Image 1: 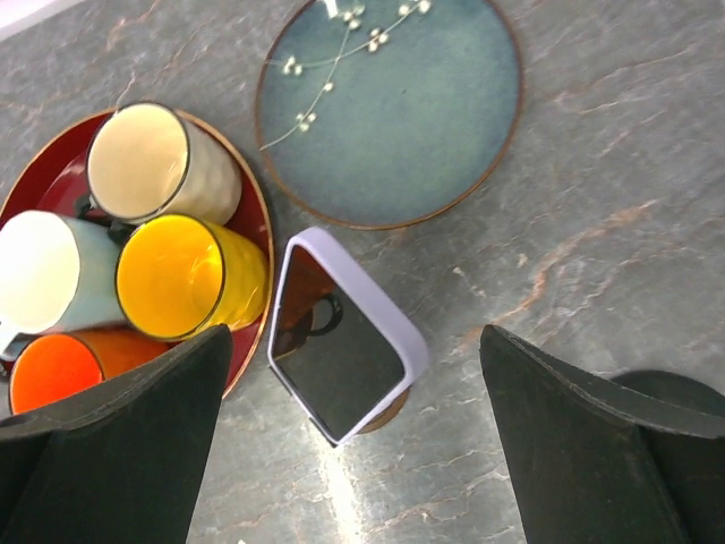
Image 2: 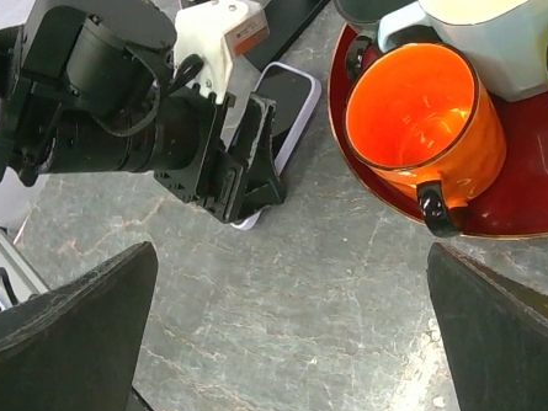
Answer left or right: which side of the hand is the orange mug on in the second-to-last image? left
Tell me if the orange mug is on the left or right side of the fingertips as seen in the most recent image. right
